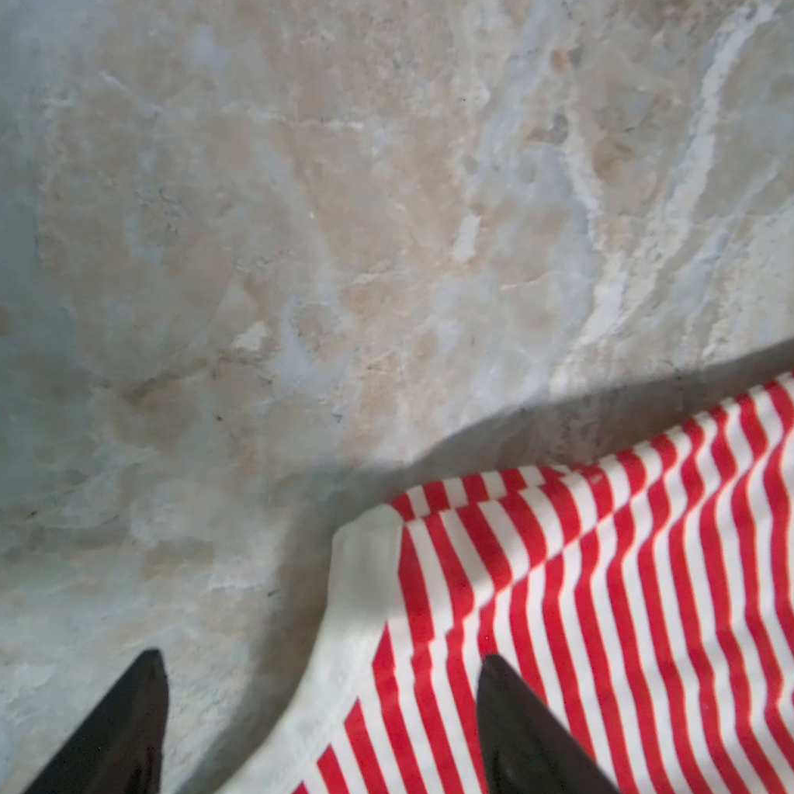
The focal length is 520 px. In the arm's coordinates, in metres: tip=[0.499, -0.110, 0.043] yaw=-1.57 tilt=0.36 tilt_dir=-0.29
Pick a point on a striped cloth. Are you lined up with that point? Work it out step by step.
Striped cloth: at (778, 600)
Spot straight below the gripper: (301, 581)
Offset right in the picture ≈ 0.136 m
Offset up in the picture ≈ -0.016 m
Picture right, in the arm's axes = (cos(yaw), sin(yaw)) = (cos(-1.57), sin(-1.57)) = (0.001, -1.000)
Picture up, in the arm's axes = (-sin(yaw), cos(yaw)) = (1.000, 0.001)
Move = offset right · picture right + offset up · picture up = 0.136 · (0.001, -1.000) + (-0.016) · (1.000, 0.001) = (-0.016, -0.136) m
Goal = tip + move = (0.499, -0.110) + (-0.016, -0.136) = (0.483, -0.246) m
Length of the move = √((-0.016)² + (-0.136)²) = 0.137 m
Lined up (within 0.02 m)? 0.137 ≥ 0.02, so no
